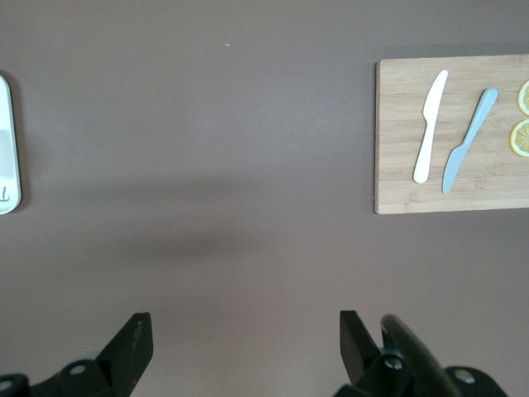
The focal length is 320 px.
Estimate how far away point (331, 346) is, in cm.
56.9
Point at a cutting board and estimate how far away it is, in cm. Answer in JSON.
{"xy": [491, 181], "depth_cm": 51.5}
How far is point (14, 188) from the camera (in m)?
0.499
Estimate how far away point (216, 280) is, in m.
0.540
